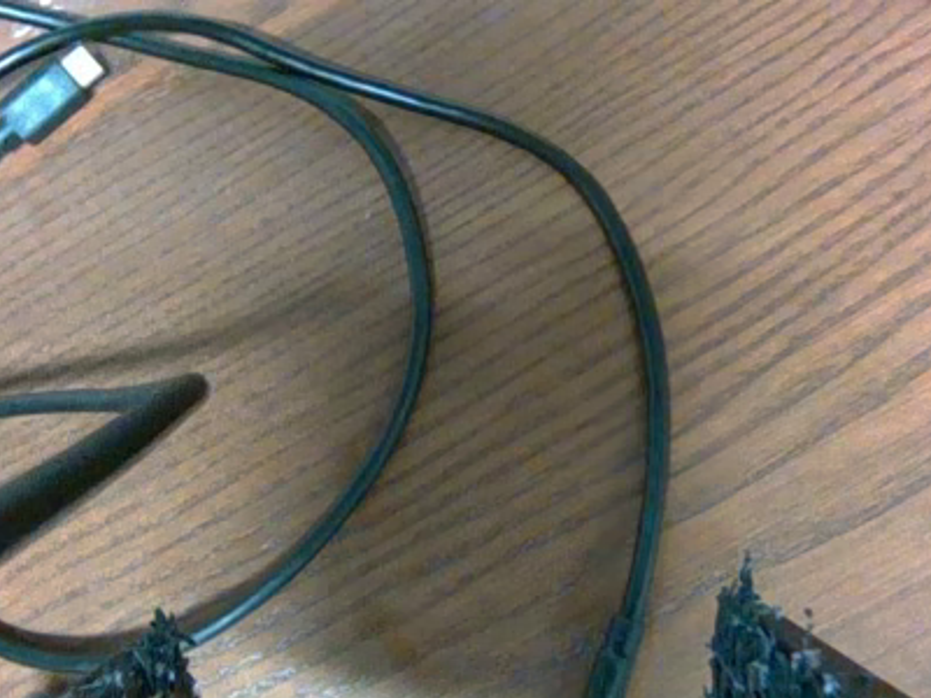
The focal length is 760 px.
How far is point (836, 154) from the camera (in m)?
0.163
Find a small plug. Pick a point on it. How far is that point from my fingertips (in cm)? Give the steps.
Where the fingertips would meet: pixel (431, 692), depth ≈ 9.5 cm
Small plug: pixel (50, 96), depth ≈ 18.8 cm
Ahead = object depth − fingertip depth = 18.8 − 9.5 = 9.3 cm
Right of the fingertips ≈ -9.6 cm
Down from the fingertips ≈ -11.5 cm
Total distance = √(ahead² + right² + down²) = √(9.3² + (-9.6)² + (-11.5)²) = 17.6 cm
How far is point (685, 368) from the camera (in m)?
0.158
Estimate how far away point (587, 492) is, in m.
0.156
